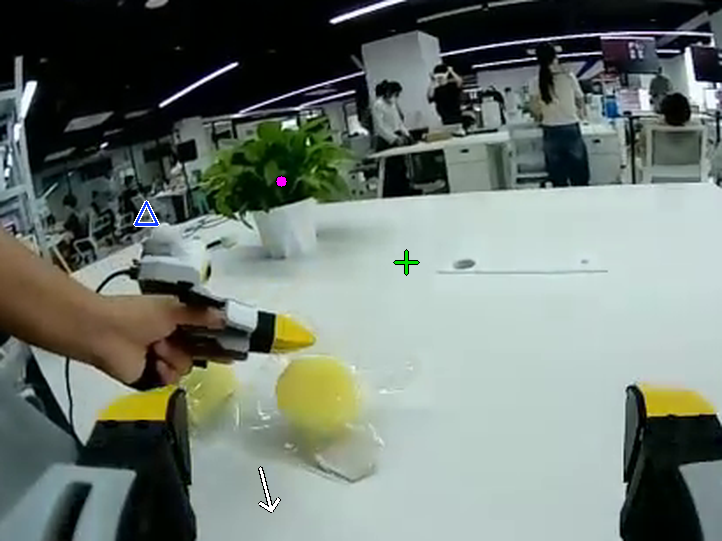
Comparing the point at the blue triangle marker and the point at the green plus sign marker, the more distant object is the point at the blue triangle marker.
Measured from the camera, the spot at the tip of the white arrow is 255 millimetres away.
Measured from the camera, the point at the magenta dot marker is 815 millimetres away.
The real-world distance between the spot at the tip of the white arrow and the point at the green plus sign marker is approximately 545 millimetres.
